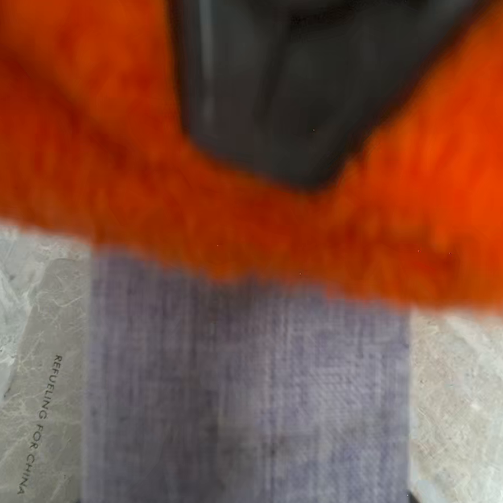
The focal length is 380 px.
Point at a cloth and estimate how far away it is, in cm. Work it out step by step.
Location: (248, 407)
Opposite edges: (85, 425), (407, 428)
Apparent size = √((407 - 85)² + (428 - 425)²) = 322 px
Actual size ≈ 5.5 cm
Distance = focal length × actual size / apparent size = 380 × 5.5 / 322 = 6.5 cm
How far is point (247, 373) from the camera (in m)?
0.062
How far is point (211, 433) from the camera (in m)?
0.061
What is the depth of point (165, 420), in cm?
6.1
